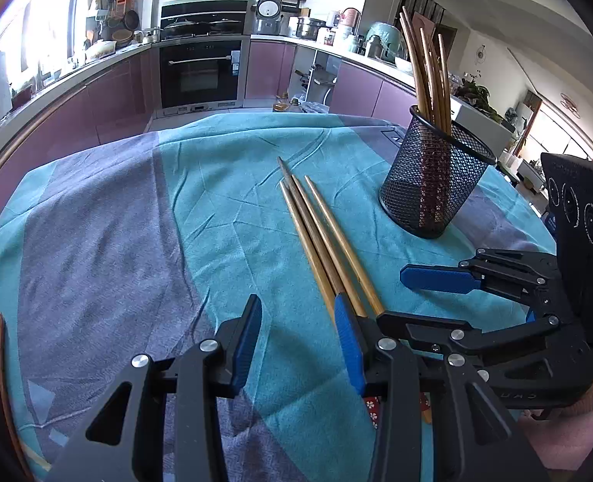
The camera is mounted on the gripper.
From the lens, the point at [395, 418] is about 0.044 m away.
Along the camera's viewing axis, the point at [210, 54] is 1.523 m out.
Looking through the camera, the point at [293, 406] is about 0.100 m away.
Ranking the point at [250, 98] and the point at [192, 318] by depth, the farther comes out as the point at [250, 98].
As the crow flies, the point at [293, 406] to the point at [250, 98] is 2.496 m.
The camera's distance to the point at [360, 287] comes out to 0.153 m.
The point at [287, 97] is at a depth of 1.827 m.
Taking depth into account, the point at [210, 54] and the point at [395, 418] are 2.389 m apart.
